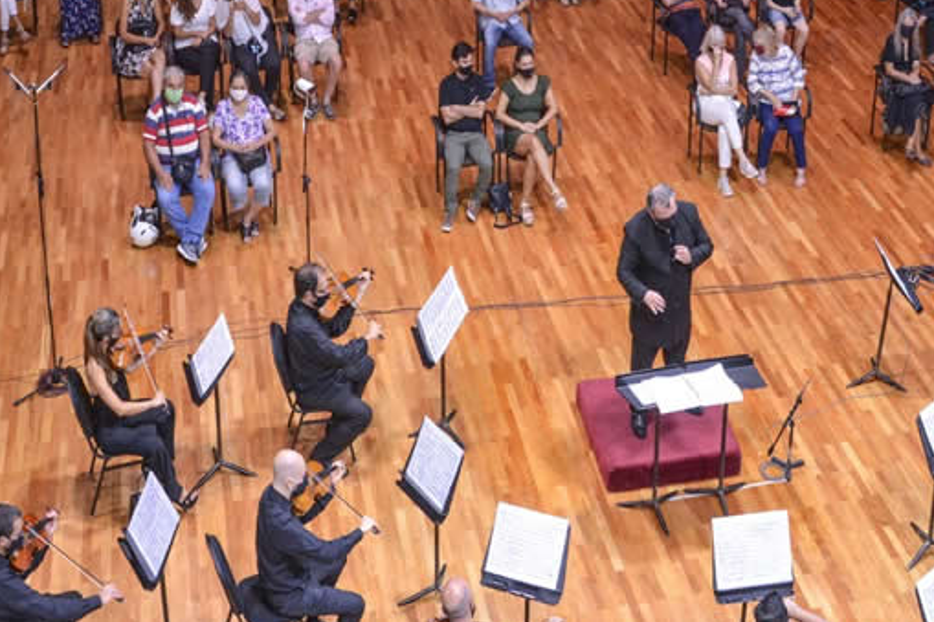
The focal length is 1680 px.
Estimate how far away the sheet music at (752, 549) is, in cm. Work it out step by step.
Endpoints: (751, 513), (751, 598)
Physical span ≈ 29.6 cm
Span in pixels = 598 - 513 = 85 px
Depth = focal length · physical span / span in pixels = 1680 · 29.6 / 85 = 585.0 cm
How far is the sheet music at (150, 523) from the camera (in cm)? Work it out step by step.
Endpoints: (151, 472), (149, 589)
Physical span ≈ 40.6 cm
Span in pixels = √((151 - 149)² + (589 - 472)²) = 117 px
Depth = focal length · physical span / span in pixels = 1680 · 40.6 / 117 = 583.0 cm
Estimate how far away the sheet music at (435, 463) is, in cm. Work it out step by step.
Endpoints: (425, 416), (438, 522)
Physical span ≈ 39.6 cm
Span in pixels = √((438 - 425)² + (522 - 416)²) = 107 px
Depth = focal length · physical span / span in pixels = 1680 · 39.6 / 107 = 621.8 cm
